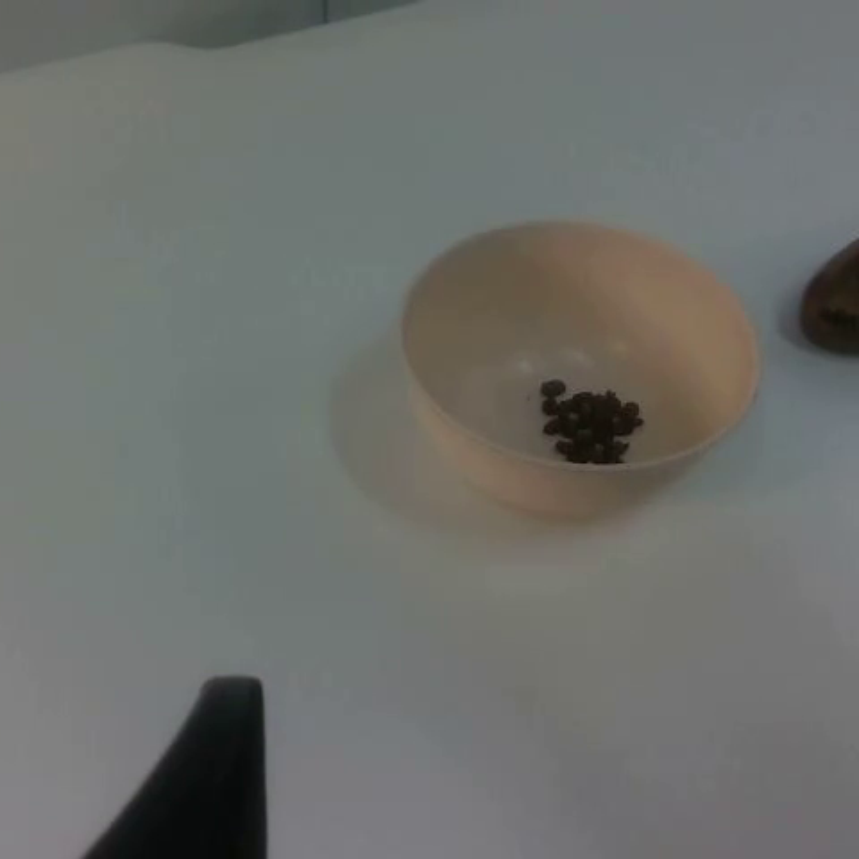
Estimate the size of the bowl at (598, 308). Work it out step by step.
Real size ≈ 14.3 cm
Opposite edges: (412, 396), (753, 333)
Size in pixels = √((753 − 412)² + (396 − 333)²) = 347 px
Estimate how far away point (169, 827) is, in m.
0.085
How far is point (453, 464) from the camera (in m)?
0.464
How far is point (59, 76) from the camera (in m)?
0.717
